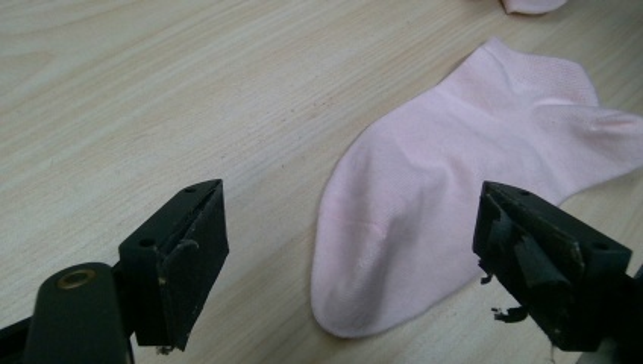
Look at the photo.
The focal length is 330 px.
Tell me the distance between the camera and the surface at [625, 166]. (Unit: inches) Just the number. 6.0
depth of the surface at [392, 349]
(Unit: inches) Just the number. 4.8
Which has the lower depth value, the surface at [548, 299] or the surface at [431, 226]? surface at [548, 299]
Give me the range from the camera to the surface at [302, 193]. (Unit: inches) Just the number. 5.5
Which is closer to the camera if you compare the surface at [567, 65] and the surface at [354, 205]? surface at [354, 205]
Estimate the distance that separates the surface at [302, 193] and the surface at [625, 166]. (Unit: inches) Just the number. 6.0
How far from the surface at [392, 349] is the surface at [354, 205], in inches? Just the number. 2.2
